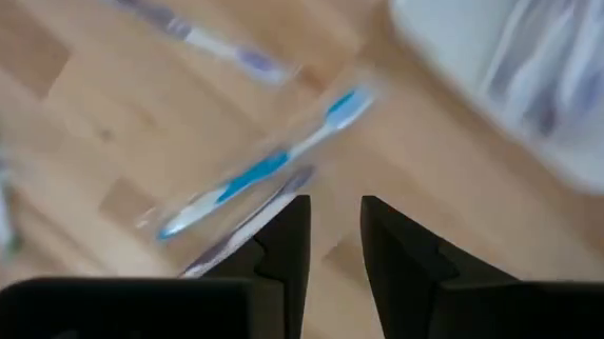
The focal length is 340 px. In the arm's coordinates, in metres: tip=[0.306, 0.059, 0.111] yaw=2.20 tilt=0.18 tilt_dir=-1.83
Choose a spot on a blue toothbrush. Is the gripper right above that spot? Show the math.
Blue toothbrush: pixel (353, 103)
Where the gripper would land: (340, 138)
Gap right in the picture ≈ 0.008 m
Gap up in the picture ≈ 0.023 m
Picture right, in the arm's axes = (cos(yaw), sin(yaw)) = (cos(2.20), sin(2.20)) = (-0.589, 0.808)
Picture up, in the arm's axes = (-sin(yaw), cos(yaw)) = (-0.808, -0.589)
Move = gap right × picture right + gap up × picture up = 0.008 × (-0.589, 0.808) + 0.023 × (-0.808, -0.589) = (-0.023, -0.007) m
New position = tip + move = (0.306, 0.059) + (-0.023, -0.007) = (0.283, 0.052) m
Distance to move = √((-0.023)² + (-0.007)²) = 0.024 m
Lined up (within 0.02 m)? 0.024 ≥ 0.02, so no
